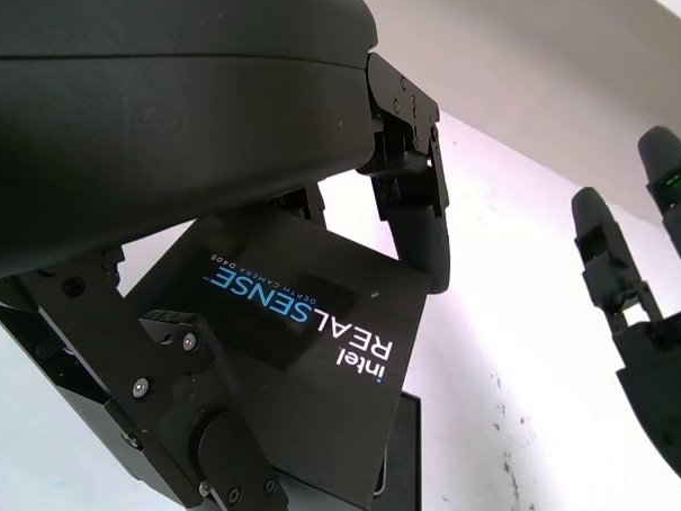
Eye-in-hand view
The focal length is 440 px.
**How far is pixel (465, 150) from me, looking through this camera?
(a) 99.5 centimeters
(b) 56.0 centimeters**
(b)

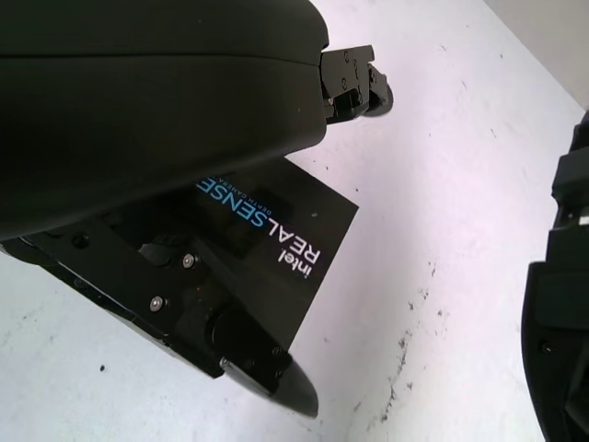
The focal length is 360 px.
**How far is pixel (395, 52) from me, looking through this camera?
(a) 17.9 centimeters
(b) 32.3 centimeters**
(b)

